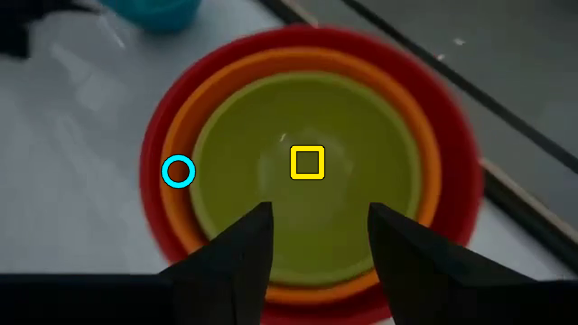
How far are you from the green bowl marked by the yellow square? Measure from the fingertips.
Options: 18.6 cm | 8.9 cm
18.6 cm

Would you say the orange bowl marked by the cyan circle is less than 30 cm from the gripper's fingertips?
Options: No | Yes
Yes

